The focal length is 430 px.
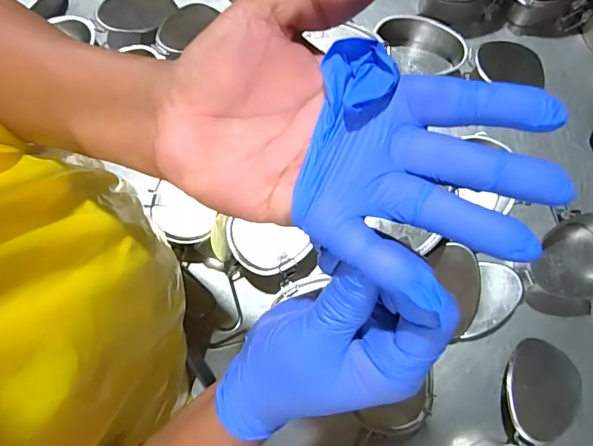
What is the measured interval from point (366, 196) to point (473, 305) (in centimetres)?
52.8

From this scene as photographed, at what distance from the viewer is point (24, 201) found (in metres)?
0.27

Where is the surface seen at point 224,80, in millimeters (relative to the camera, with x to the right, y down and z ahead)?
(-35, -69, 205)

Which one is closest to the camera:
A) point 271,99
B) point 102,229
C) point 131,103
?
point 271,99

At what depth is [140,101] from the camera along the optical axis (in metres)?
0.23

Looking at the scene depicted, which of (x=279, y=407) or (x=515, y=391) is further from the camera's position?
(x=515, y=391)

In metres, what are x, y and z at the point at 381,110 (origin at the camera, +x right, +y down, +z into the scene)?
(0.040, -0.053, 0.197)

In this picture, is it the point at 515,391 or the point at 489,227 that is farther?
the point at 515,391

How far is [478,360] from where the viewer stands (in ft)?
2.18

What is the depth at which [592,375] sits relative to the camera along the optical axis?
664 mm

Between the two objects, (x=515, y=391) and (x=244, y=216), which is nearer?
(x=244, y=216)

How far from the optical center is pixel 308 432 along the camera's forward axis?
0.65 meters

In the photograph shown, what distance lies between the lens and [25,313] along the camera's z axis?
0.23 meters

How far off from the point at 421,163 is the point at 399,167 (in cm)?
1.0

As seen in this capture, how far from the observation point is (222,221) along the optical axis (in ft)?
2.13

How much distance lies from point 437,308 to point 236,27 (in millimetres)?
156

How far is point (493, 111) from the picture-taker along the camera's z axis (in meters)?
0.19

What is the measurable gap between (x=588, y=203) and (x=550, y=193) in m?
0.64

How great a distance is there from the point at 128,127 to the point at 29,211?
0.331 ft

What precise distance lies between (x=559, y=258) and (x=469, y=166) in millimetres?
609

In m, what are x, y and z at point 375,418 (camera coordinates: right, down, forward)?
(0.109, 0.267, 0.597)

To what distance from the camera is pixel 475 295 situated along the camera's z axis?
0.64 metres

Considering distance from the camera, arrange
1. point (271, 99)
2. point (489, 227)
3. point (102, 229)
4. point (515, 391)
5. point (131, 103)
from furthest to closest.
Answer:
point (515, 391)
point (102, 229)
point (131, 103)
point (271, 99)
point (489, 227)
